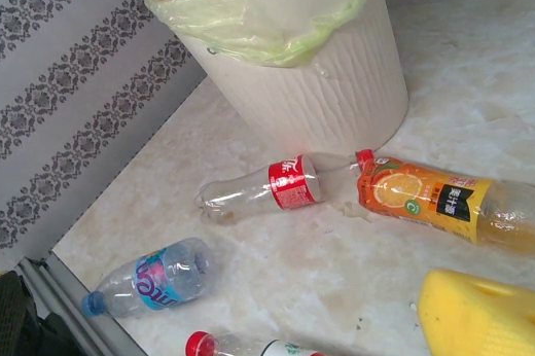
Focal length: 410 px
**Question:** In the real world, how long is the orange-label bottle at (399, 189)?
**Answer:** Taking its longest dimension, the orange-label bottle at (399, 189) measures about 11.7 cm.

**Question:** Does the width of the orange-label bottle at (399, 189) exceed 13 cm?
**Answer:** No.

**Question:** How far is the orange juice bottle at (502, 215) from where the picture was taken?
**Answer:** The distance from the camera to the orange juice bottle at (502, 215) is 33.8 cm.

